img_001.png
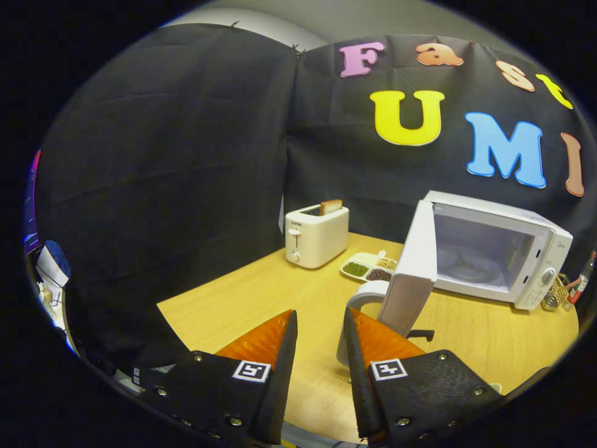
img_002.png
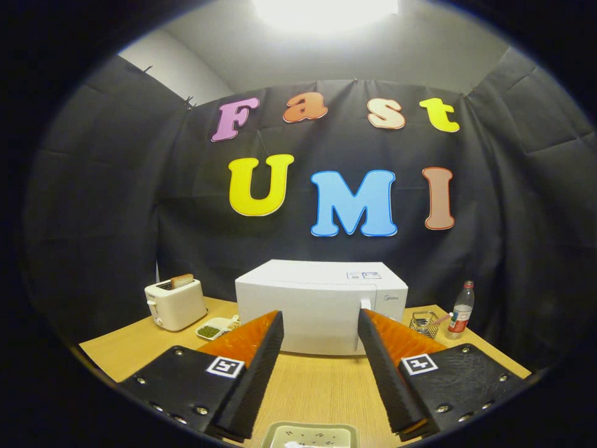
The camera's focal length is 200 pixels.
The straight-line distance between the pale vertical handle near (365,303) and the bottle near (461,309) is 30 cm.
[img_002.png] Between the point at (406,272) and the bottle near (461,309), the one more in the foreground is the bottle near (461,309).
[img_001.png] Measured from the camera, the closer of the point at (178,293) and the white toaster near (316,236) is the white toaster near (316,236).
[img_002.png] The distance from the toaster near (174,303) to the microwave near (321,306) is 45 cm.
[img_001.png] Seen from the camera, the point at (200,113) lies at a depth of 62 cm.
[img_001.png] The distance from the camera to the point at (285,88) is 85 cm.
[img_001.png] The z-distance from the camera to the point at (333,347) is 28 cm.
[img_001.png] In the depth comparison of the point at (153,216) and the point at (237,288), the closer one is the point at (237,288).
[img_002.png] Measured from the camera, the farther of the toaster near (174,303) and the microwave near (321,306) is the toaster.
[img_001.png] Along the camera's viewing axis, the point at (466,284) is 33 cm out.
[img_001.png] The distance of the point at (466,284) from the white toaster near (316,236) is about 40 cm.
